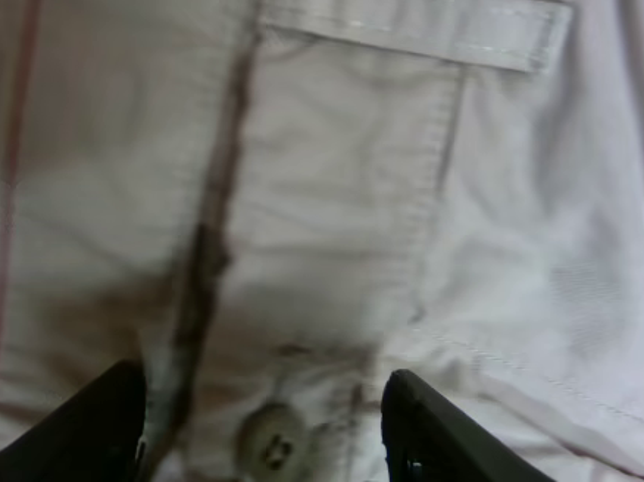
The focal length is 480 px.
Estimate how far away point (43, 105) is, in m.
0.08
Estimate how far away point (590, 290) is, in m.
0.12
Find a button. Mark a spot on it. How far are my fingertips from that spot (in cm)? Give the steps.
Where the fingertips would meet: pixel (263, 387), depth ≈ 9.5 cm
Button: pixel (274, 435), depth ≈ 10.0 cm
Forward = object depth − fingertip depth = 10.0 − 9.5 = 0.5 cm
Right of the fingertips ≈ 0.2 cm
Down from the fingertips ≈ 1.2 cm
Straight-line distance = √(forward² + right² + down²) = √(0.5² + 0.2² + 1.2²) = 1.3 cm
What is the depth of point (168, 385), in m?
0.10
